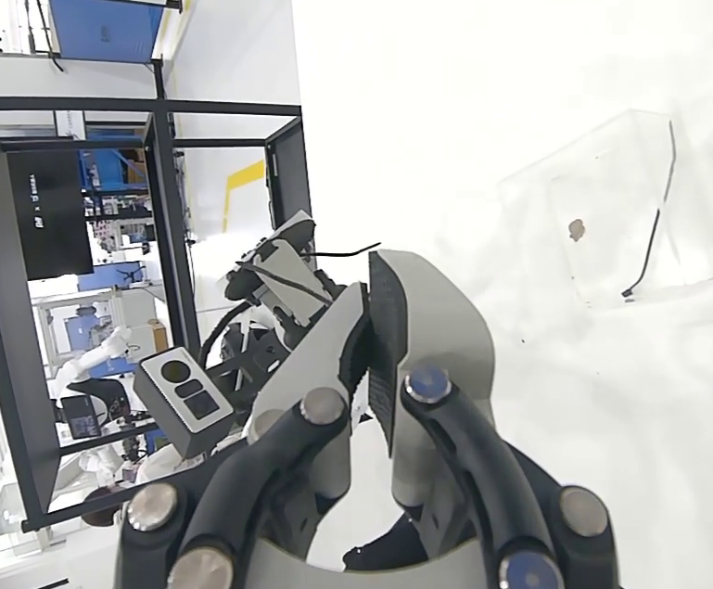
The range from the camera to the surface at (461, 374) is 90 mm.
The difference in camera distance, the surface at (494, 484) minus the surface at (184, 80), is -3366 mm.
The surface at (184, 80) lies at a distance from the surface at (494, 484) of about 4017 mm.
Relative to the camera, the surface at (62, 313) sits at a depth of 3658 mm.
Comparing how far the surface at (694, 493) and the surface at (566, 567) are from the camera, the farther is the surface at (694, 493).
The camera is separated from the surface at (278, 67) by 2027 mm.
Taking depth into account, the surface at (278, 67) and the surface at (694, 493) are 2208 mm apart.
